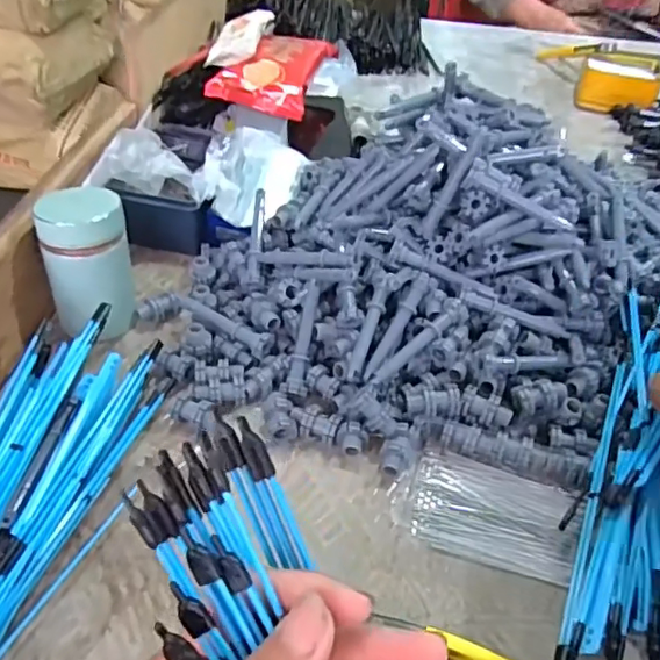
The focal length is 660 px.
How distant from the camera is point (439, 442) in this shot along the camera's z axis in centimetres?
48.6

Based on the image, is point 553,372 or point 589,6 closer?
point 553,372

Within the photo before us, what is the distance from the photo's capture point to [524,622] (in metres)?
0.400

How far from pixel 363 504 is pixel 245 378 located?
0.132 m

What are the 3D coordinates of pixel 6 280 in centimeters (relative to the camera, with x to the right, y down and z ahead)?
(-24.3, -3.7, 49.5)

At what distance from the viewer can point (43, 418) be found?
1.416 ft

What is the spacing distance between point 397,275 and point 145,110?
13.66 inches

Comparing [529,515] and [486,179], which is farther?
[486,179]

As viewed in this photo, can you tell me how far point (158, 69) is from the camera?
0.726 meters

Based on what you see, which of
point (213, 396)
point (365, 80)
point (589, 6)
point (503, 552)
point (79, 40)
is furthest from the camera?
point (79, 40)

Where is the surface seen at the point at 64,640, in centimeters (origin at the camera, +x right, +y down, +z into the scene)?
(-15.2, 17.8, 37.6)

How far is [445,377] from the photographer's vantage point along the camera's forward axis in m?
0.508

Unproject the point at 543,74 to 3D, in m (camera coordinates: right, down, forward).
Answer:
(0.333, -0.399, 1.028)

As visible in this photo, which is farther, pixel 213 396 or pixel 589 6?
pixel 589 6

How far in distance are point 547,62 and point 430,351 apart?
2.635ft

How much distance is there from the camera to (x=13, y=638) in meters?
0.370

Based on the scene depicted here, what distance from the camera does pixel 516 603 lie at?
408 millimetres

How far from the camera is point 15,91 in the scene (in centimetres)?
194.3

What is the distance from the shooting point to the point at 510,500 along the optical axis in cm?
46.5

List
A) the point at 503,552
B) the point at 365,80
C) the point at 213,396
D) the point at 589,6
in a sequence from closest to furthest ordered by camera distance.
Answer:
the point at 503,552, the point at 213,396, the point at 365,80, the point at 589,6

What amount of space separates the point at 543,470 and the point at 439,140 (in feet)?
0.878

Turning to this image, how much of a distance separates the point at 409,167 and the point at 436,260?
0.084 metres

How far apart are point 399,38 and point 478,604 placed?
904 mm
